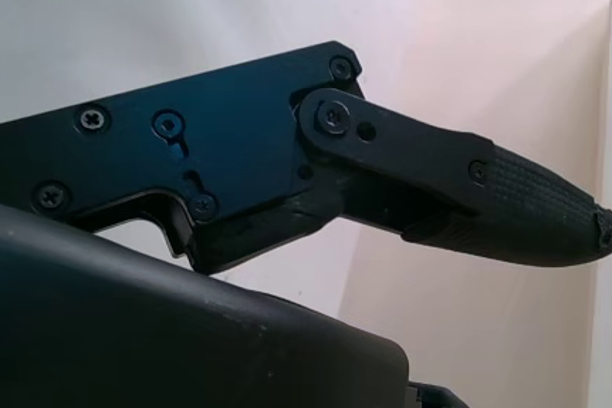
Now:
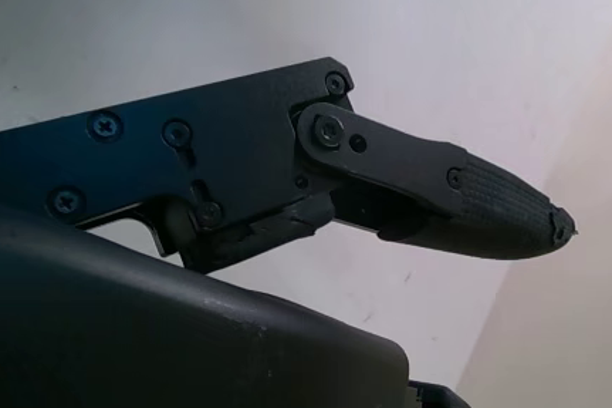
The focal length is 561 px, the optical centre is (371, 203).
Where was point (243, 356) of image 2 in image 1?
on the gripper
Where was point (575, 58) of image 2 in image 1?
[392, 6]
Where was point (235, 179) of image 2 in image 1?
on the gripper
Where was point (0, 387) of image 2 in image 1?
on the gripper
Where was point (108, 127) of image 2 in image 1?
on the gripper
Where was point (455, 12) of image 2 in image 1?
out of view
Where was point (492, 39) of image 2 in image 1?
out of view
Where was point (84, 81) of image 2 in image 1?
out of view
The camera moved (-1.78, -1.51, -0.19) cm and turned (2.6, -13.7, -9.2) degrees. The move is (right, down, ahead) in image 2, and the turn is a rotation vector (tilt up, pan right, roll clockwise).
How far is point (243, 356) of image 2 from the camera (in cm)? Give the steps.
In image 1: it moves with the camera, so can't triangulate
Depth ≈ 6.6 cm
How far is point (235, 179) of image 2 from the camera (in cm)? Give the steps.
In image 1: it moves with the camera, so can't triangulate
Depth ≈ 8.1 cm
